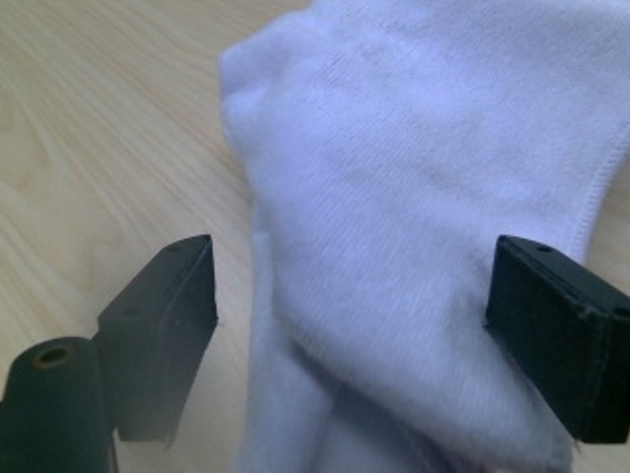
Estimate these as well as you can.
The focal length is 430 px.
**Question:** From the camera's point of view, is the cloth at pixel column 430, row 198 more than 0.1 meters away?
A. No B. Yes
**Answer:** B.

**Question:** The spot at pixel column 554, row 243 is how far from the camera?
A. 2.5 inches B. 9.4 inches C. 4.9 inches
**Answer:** C.

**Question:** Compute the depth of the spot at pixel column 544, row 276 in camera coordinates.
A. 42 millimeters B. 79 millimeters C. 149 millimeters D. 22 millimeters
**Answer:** B.

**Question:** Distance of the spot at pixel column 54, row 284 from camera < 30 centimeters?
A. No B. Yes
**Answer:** B.

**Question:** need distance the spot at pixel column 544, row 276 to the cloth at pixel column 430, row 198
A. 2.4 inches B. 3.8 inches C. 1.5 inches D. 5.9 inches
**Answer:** A.

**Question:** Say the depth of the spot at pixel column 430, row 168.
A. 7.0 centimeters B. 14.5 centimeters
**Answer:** B.

